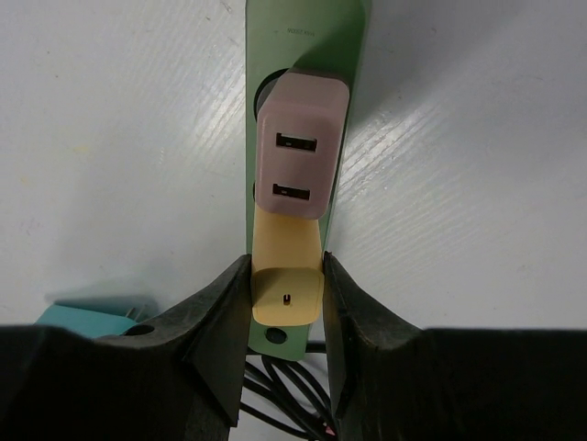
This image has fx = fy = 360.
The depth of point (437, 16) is 14.6 cm.
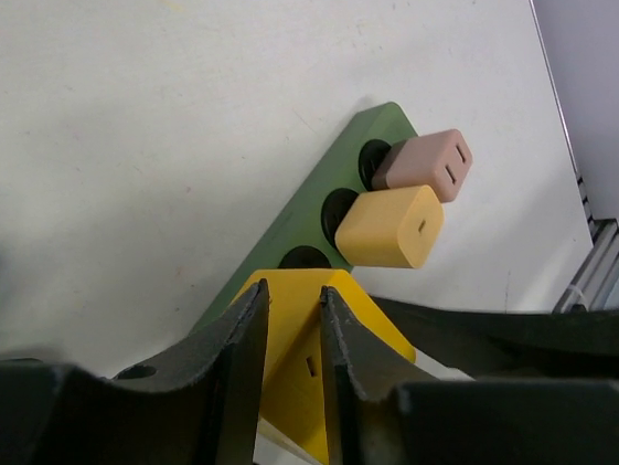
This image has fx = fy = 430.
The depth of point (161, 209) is 21.1 cm.
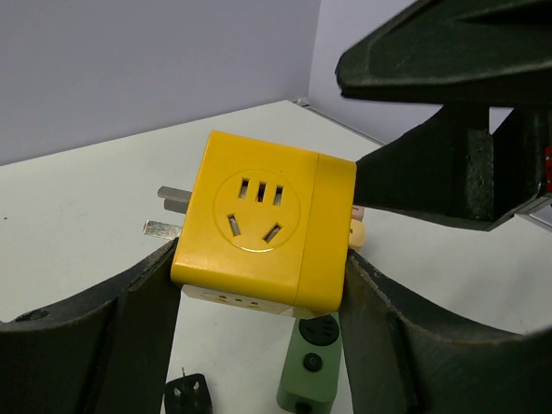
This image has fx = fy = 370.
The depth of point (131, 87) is 59.8 cm.
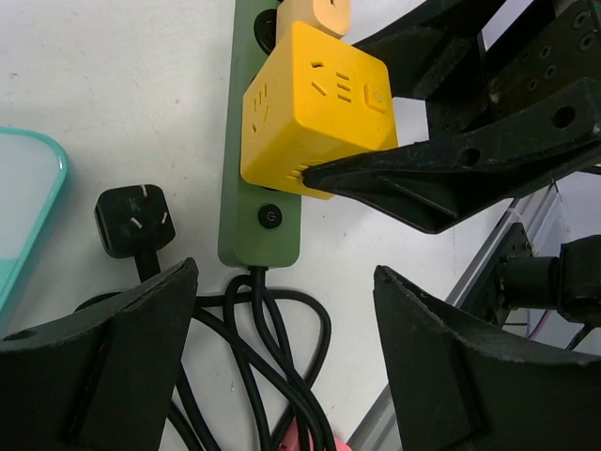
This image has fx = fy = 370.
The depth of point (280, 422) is 25.2 cm.
